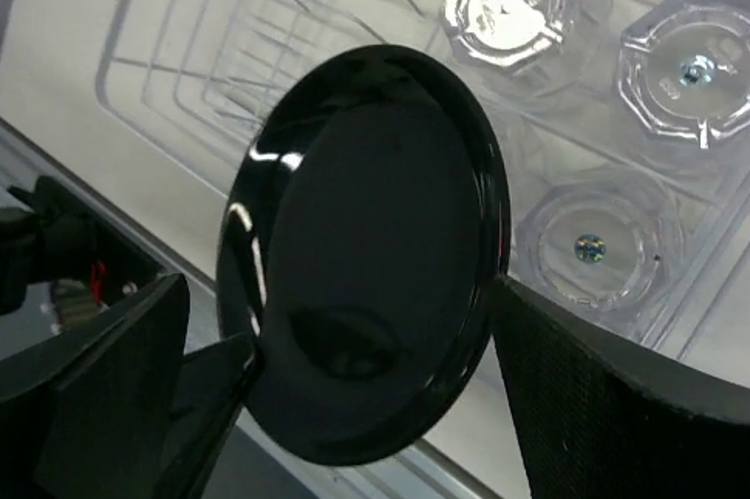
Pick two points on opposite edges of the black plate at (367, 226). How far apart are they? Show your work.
Physical size ~ 14.9 cm
Edges: (310, 461), (412, 52)
Apparent size = sqrt((412 - 310)**2 + (461 - 52)**2) = 422 px
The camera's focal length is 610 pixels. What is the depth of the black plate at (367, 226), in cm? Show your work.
Depth = focal length * physical size / apparent size = 610 * 14.9 / 422 = 21.5 cm
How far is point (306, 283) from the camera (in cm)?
25.0
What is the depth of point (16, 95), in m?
0.698
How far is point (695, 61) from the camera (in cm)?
24.7
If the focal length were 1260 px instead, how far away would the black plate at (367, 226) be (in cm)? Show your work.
Depth = focal length * physical size / apparent size = 1260 * 14.9 / 422 = 44.5 cm
